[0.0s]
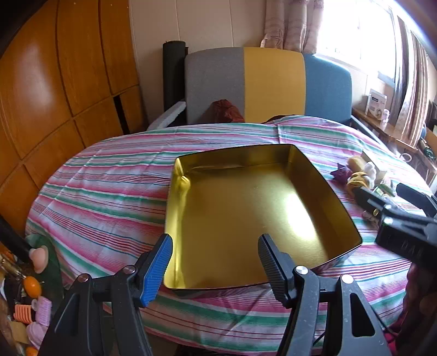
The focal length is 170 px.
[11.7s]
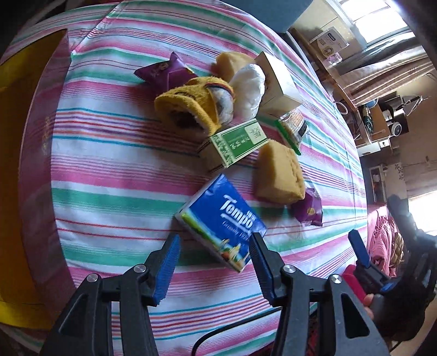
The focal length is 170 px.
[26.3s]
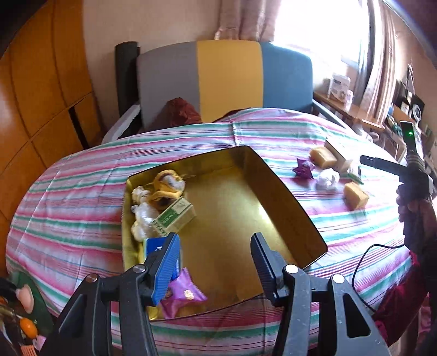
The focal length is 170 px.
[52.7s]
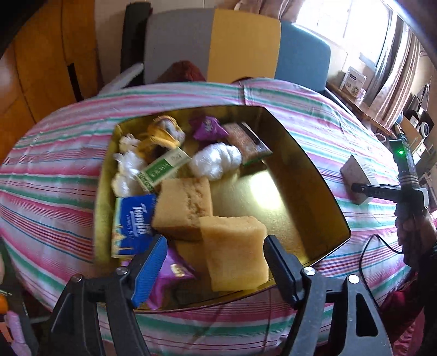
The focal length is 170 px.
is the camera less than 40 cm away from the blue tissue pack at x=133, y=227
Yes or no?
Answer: yes
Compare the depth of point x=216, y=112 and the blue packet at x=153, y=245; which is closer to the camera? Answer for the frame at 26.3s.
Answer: the blue packet at x=153, y=245
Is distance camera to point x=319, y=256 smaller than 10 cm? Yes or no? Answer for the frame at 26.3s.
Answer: no
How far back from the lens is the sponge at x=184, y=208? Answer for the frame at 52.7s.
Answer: 17.2 cm
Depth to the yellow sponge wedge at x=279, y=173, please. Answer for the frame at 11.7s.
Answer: 16.5 cm
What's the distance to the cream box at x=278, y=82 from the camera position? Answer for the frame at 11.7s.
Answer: 18.4 cm
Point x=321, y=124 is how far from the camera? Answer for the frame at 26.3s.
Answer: 50.2 cm
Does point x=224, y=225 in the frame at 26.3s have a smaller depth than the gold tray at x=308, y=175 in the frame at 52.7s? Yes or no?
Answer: no
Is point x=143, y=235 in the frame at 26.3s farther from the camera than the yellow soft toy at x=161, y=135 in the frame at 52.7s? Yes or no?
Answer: yes
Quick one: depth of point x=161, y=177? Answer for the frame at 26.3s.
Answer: 28.7 cm
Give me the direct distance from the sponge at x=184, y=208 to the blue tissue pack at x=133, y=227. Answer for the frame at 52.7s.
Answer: 6.1 cm
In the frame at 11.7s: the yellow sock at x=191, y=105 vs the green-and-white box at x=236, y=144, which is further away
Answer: the green-and-white box
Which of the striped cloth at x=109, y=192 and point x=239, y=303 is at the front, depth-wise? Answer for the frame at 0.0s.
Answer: point x=239, y=303
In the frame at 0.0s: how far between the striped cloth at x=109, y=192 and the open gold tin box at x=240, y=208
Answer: 32.5 cm
